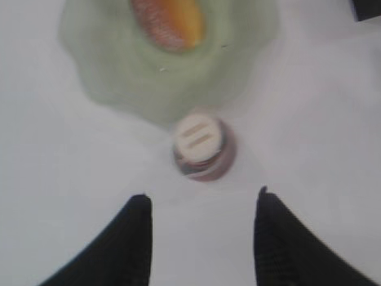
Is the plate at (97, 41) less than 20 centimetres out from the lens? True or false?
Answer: False
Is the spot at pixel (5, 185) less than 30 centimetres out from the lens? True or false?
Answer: False
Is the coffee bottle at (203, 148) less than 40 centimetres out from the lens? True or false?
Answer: True
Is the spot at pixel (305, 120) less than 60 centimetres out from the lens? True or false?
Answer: True
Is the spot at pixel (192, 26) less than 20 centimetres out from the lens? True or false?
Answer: False
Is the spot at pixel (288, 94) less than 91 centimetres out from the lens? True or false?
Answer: True
